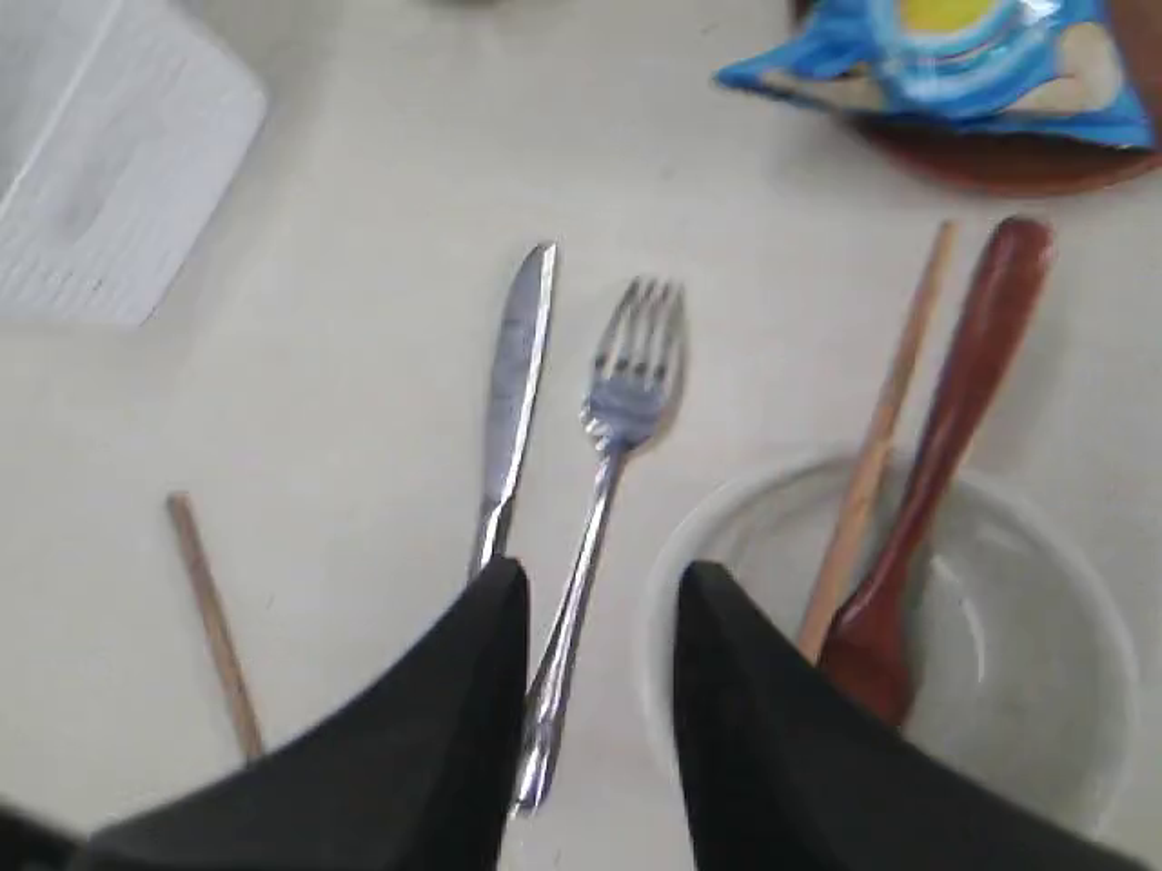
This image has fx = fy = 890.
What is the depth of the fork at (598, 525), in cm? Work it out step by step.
Actual span ≈ 19.2 cm
Endpoints: (527, 813), (660, 281)
Span in pixels = √((660 - 527)² + (813 - 281)²) = 548 px
Distance from the camera = focal length · actual span / span in pixels = 890 · 19.2 / 548 = 31.2 cm
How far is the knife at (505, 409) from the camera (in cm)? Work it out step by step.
Actual span ≈ 1.6 cm
Endpoints: (488, 406), (531, 414)
Span in pixels = √((531 - 488)² + (414 - 406)²) = 44 px
Distance from the camera = focal length · actual span / span in pixels = 890 · 1.6 / 44 = 32.4 cm
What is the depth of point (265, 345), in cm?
35.8
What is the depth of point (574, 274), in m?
0.328
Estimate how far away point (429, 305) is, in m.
0.342
